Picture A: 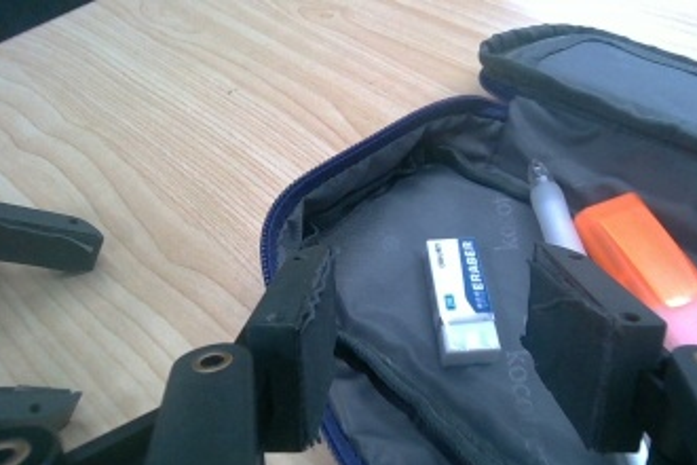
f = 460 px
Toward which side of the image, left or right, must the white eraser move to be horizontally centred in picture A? Left.
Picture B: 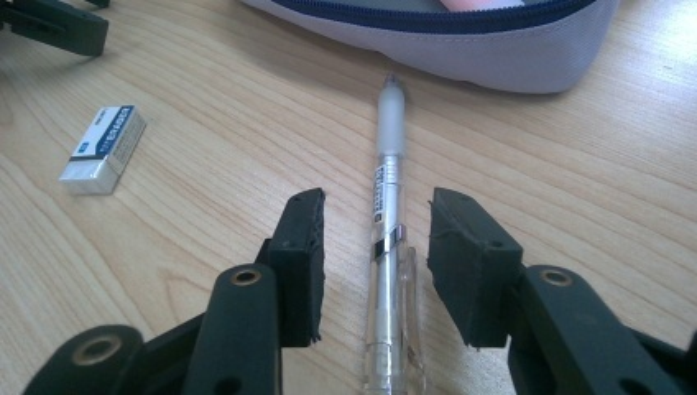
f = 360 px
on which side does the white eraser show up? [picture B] Left.
